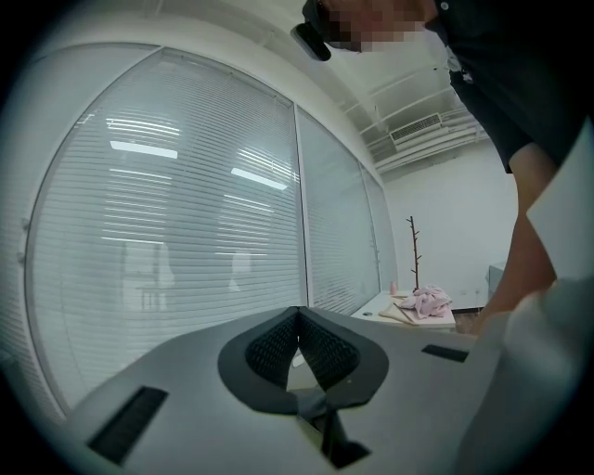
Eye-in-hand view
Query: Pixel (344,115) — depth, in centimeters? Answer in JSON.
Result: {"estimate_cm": 177.7}
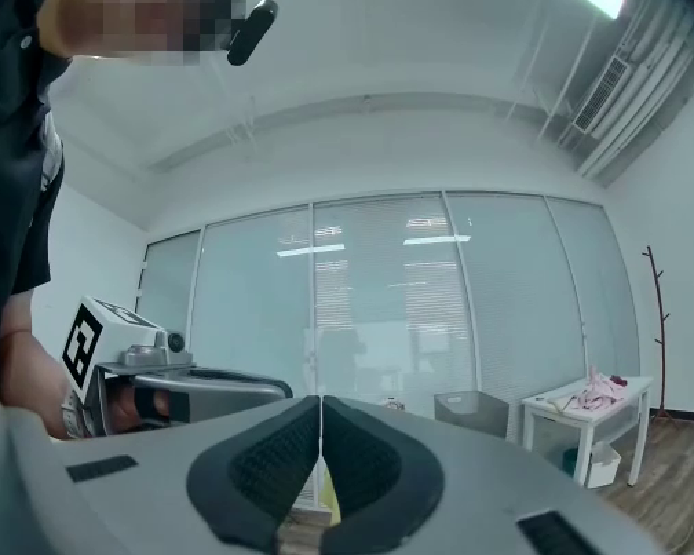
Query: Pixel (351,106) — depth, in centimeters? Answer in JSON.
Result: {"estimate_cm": 194.9}
